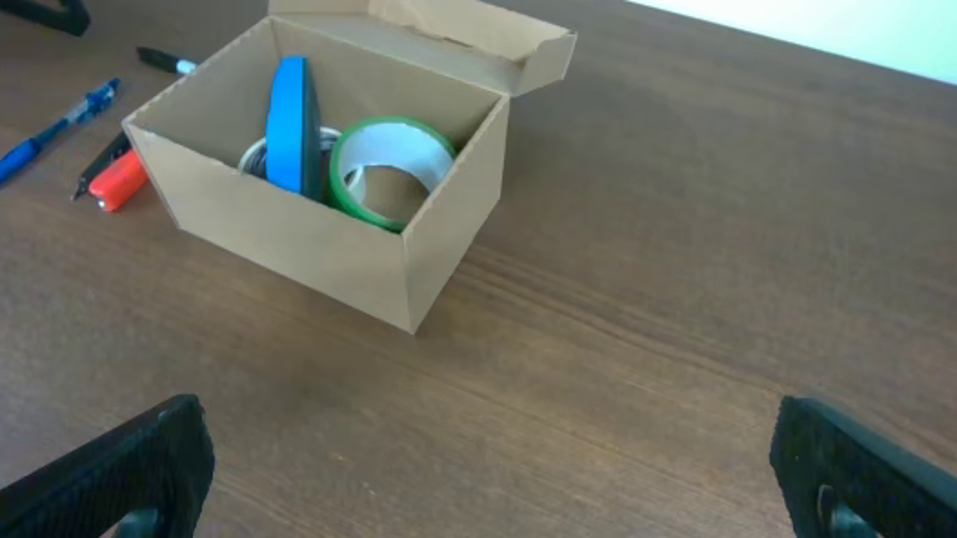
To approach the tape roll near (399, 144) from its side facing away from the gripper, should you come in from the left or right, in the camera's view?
left
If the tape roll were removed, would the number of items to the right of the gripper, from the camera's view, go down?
no
